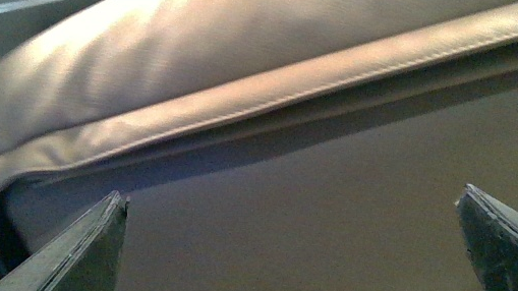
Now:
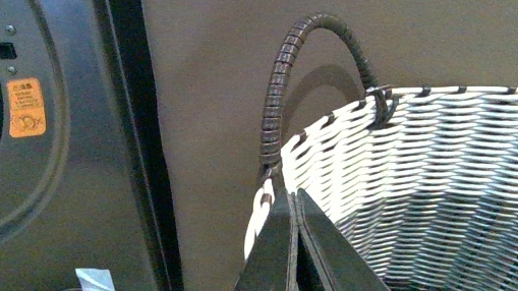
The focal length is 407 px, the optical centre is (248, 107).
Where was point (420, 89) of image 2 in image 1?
out of view
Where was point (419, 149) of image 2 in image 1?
out of view
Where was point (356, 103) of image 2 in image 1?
out of view
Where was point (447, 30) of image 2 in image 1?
[359, 261]
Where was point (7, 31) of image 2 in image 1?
out of view
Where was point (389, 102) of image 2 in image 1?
out of view
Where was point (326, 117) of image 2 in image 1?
out of view
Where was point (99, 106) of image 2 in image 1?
out of view
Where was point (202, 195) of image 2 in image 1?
out of view
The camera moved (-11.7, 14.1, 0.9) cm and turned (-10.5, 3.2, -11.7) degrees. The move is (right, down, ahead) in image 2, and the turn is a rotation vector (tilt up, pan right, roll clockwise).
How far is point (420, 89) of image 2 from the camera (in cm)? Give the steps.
In image 1: out of view, so can't triangulate
Estimated depth ≈ 34.2 cm
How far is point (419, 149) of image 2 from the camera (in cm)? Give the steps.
In image 1: out of view, so can't triangulate
Estimated depth ≈ 37.3 cm
